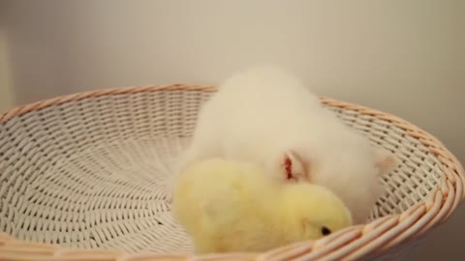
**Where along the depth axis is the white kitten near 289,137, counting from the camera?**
14.2 inches

